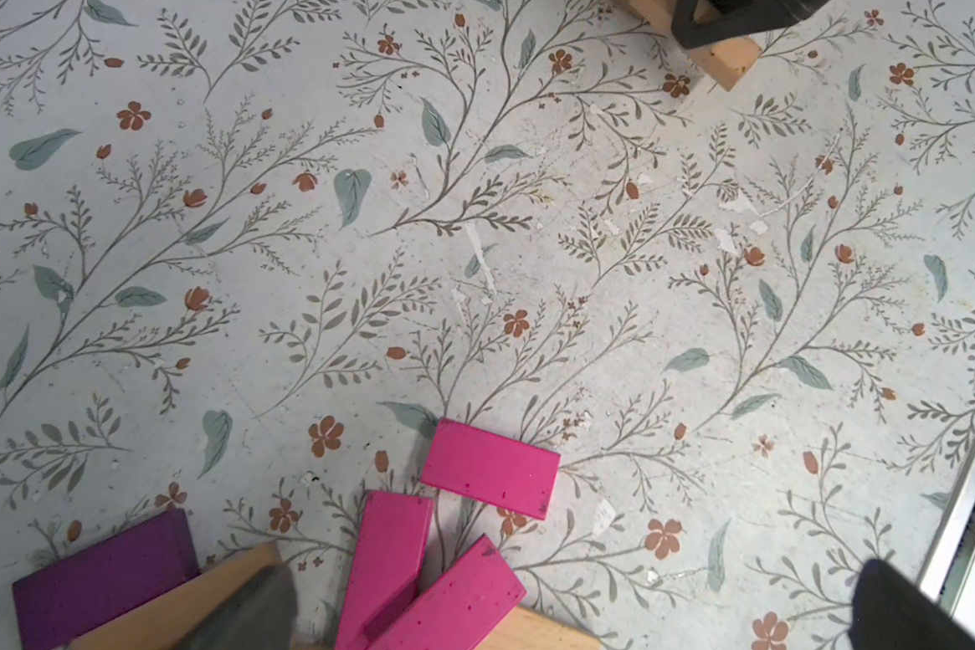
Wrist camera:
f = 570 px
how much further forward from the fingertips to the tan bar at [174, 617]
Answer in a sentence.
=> Along the tool axis, the tan bar at [174, 617] sits beyond the tool tip by 8.2 centimetres.
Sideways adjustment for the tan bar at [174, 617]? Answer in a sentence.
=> The left-right offset of the tan bar at [174, 617] with respect to the end effector is 16.0 centimetres to the left.
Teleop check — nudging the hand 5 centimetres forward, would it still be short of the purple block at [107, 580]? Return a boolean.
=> True
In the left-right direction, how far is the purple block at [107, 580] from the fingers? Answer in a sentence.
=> Relative to the jaws, the side-to-side position of the purple block at [107, 580] is 18.7 centimetres to the left.
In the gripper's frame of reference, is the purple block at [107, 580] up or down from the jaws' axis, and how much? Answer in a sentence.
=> In the gripper's own frame, the vertical correction needed to align with the purple block at [107, 580] is 12.0 centimetres down.
